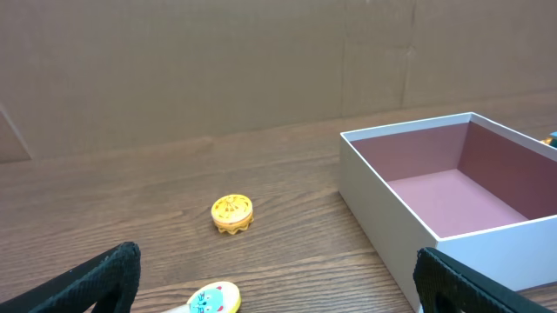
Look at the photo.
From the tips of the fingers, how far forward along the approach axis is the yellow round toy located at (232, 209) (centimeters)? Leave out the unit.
21.4

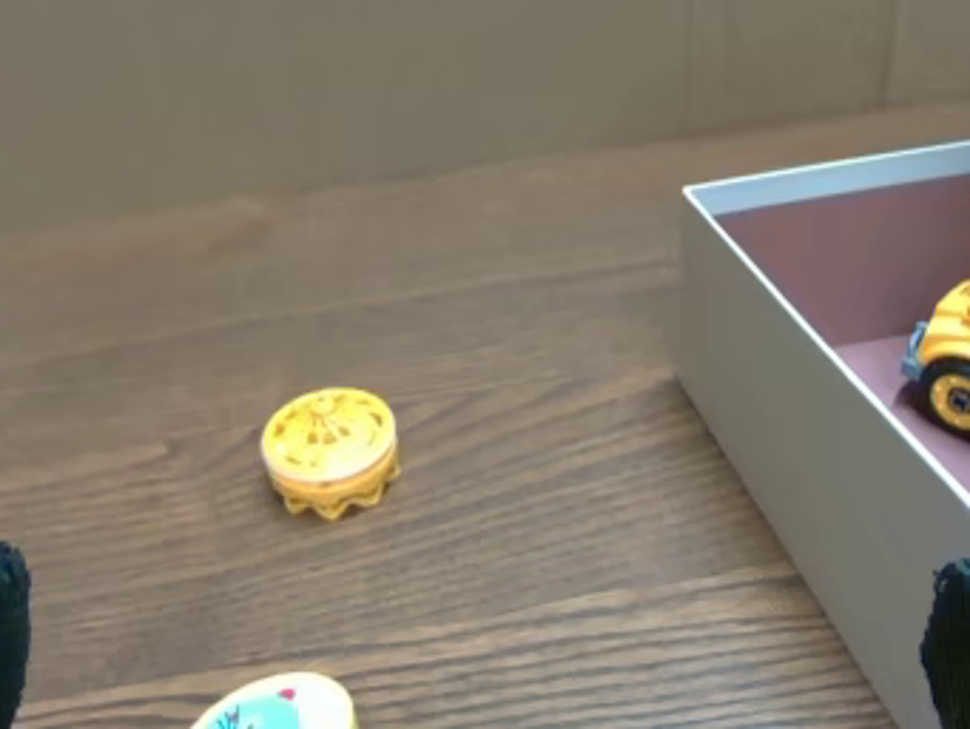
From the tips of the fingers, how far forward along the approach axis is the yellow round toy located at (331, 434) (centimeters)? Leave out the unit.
21.4

